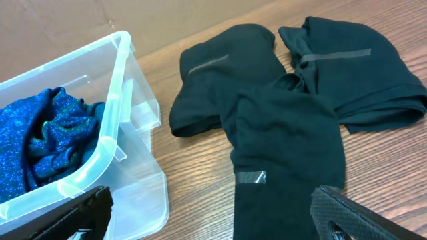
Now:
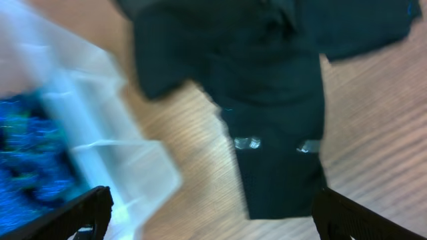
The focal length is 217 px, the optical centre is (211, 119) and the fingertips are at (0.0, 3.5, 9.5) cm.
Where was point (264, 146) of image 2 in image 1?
[268, 183]
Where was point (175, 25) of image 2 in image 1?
[216, 78]
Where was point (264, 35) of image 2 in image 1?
[290, 87]
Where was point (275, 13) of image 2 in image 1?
[298, 77]
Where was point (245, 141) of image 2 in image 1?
[249, 175]
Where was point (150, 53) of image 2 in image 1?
[190, 94]
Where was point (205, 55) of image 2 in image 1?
[233, 97]
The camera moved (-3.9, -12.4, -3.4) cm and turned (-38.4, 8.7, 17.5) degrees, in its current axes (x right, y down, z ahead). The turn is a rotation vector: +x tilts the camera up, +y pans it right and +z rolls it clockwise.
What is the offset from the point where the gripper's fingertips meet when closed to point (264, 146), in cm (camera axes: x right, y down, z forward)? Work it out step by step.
In image 1: (268, 183)
Lens distortion: small
Without the rotation = (268, 183) rotated by (38.4, -8.7, -17.5) degrees = (229, 18)
Disparity in y = 18 - 146 = -128 px
Pixels from centre = 18 - 119 = -101 px
Depth = (focal length · move down - pixels from centre · move ahead) / disparity = (217 · (-12.4) - (-101) · (-3.4)) / (-128) = (-2690.8 - 343.4) / (-128) = -3034.2 / (-128) = 23.7 cm
Right of the camera = (x - centre x) · depth / focal length = (264 - 211) · 23.7 / 217 = 5.8 cm
Down from the camera = (y - centre y) · depth / focal length = (146 - 119) · 23.7 / 217 = 2.9 cm
From the fingertips = (right, down, depth) - fingertips = (5.8, 2.9, 23.7) - (0.0, 3.5, 9.5) = (5.8, -0.6, 14.2) cm
If I closed now, would that point be between the fingertips? no
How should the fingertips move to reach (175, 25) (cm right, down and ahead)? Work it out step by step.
In image 1: (216, 78)
Lens distortion: small
Without the rotation = (216, 78) rotated by (38.4, -8.7, -17.5) degrees = (126, -124)
Disparity in y = -124 - 25 = -149 px
Pixels from centre = -124 - 119 = -243 px
Depth = (focal length · move down - pixels from centre · move ahead) / disparity = (217 · (-12.4) - (-243) · (-3.4)) / (-149) = (-2690.8 - 826.2) / (-149) = -3517 / (-149) = 23.6 cm
Right of the camera = (x - centre x) · depth / focal length = (175 - 211) · 23.6 / 217 = -3.9 cm
Down from the camera = (y - centre y) · depth / focal length = (25 - 119) · 23.6 / 217 = -10.2 cm
From the fingertips = (right, down, depth) - fingertips = (-3.9, -10.2, 23.6) - (0.0, 3.5, 9.5) = (-3.9, -13.7, 14.1) cm
If I closed now, would that point be between the fingertips? no
